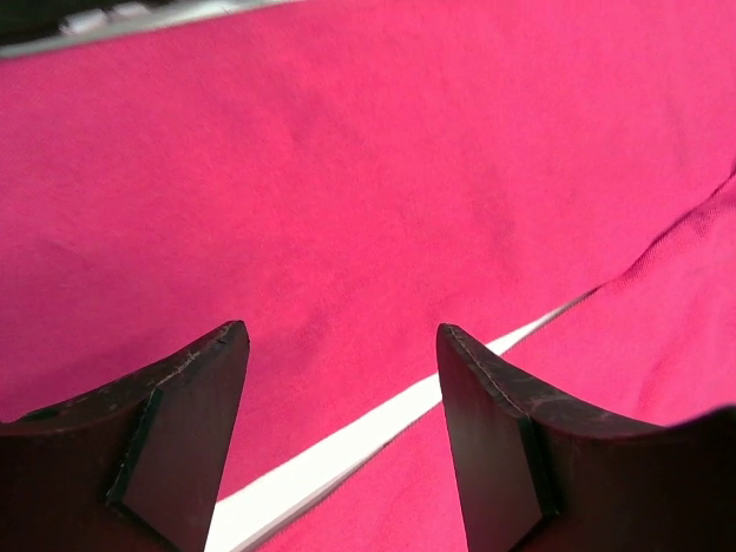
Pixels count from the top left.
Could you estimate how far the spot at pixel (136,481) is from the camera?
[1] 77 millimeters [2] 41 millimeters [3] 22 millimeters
[1] 77 millimeters
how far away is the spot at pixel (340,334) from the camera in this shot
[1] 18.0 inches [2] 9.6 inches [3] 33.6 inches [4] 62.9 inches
[2] 9.6 inches
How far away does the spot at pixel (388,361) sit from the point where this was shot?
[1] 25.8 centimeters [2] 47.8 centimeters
[1] 25.8 centimeters
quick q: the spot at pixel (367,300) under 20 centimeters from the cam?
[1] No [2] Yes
[1] No
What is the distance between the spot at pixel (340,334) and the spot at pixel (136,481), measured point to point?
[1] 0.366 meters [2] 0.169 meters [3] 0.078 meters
[2] 0.169 meters
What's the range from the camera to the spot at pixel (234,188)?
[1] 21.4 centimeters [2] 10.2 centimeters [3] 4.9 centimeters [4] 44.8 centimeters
[1] 21.4 centimeters
